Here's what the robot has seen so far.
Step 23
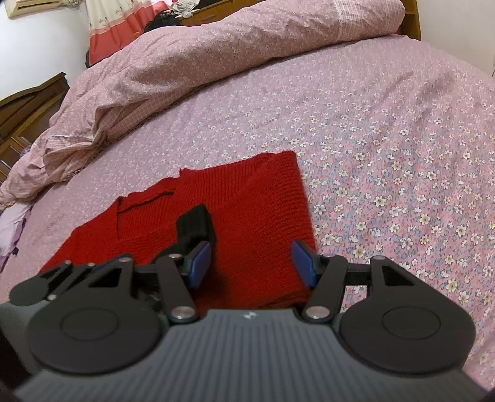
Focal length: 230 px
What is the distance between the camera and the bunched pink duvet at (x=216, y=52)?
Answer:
0.512 m
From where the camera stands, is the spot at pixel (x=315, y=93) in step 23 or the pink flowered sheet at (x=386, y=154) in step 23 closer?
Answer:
The pink flowered sheet at (x=386, y=154) in step 23
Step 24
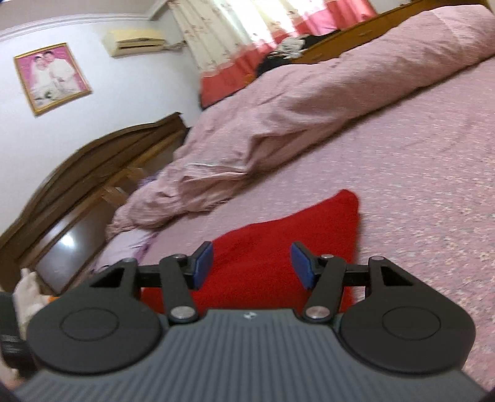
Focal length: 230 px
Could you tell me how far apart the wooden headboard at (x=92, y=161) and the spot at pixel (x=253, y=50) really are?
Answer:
2.076 m
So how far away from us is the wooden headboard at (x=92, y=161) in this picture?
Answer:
1.296 m
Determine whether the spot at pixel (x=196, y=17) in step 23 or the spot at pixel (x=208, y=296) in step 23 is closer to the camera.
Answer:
The spot at pixel (x=208, y=296) in step 23
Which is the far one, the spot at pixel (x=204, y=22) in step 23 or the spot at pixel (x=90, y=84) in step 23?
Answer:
The spot at pixel (x=204, y=22) in step 23
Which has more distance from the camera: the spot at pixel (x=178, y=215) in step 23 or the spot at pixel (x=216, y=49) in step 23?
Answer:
The spot at pixel (x=216, y=49) in step 23
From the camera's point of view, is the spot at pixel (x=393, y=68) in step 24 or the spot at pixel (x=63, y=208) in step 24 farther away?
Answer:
The spot at pixel (x=63, y=208) in step 24
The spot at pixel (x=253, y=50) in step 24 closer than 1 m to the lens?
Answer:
Nope
